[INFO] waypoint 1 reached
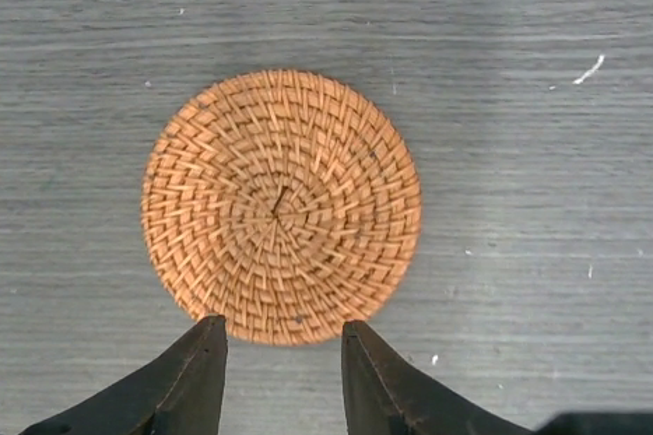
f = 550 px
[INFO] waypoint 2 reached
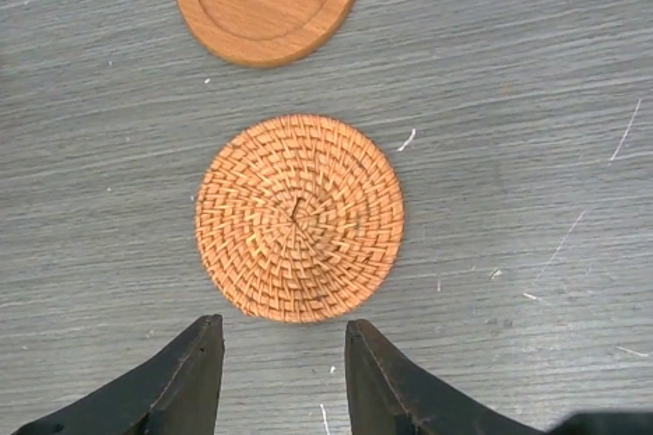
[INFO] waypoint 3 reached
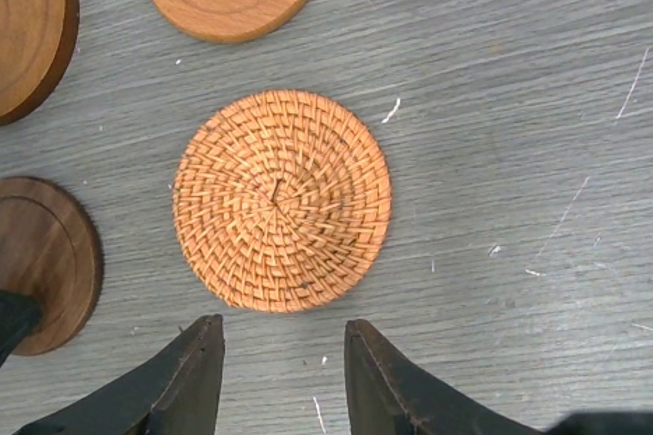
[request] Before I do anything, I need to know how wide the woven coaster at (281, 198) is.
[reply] 3.9 inches
